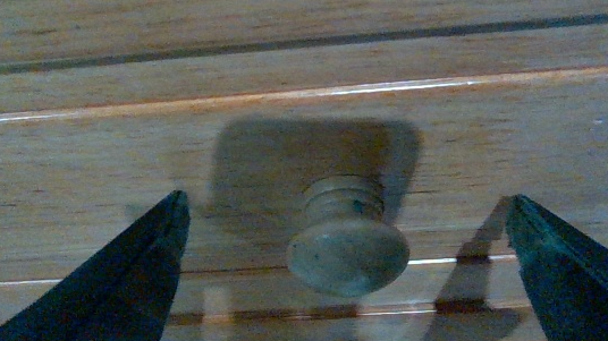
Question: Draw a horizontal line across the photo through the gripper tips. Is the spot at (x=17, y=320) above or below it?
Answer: Below.

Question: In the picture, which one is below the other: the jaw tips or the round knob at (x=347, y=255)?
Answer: The round knob at (x=347, y=255).

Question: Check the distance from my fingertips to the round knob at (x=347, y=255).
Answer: About 15 millimeters.

